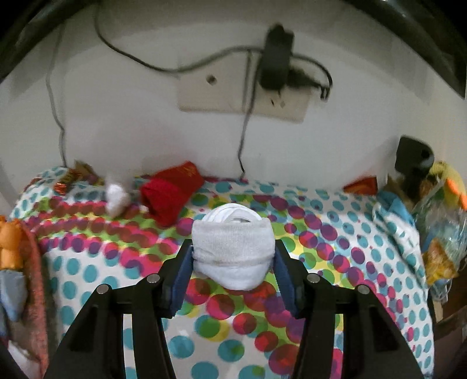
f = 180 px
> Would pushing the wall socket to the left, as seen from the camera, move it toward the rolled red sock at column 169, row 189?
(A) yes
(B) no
A
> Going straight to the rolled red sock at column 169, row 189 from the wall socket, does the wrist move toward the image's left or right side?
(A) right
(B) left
B
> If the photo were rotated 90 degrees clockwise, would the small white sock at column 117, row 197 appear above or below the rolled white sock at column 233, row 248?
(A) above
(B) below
A
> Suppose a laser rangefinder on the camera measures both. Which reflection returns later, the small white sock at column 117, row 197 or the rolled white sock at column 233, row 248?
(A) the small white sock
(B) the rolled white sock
A
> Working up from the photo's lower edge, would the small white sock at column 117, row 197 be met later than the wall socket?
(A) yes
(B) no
B
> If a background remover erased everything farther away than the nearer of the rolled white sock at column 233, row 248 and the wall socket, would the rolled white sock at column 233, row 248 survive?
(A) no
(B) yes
B
